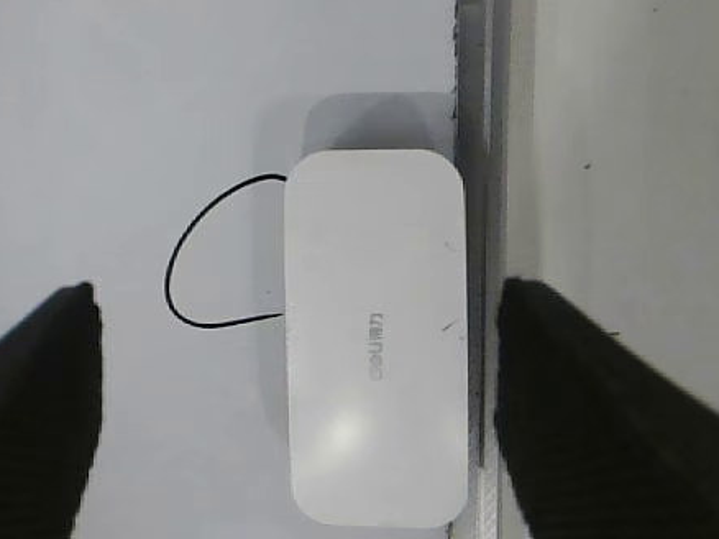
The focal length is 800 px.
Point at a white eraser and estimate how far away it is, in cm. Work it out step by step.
Position in the image: (373, 217)
Edges: (376, 150), (376, 525)
Size in pixels = 525 - 150 = 375 px
Actual size ~ 13.2 cm
Depth = focal length * actual size / size in pixels = 800 * 13.2 / 375 = 28.2 cm
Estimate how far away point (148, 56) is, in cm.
30.3
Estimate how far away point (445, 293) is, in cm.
27.6
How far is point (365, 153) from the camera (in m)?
0.277
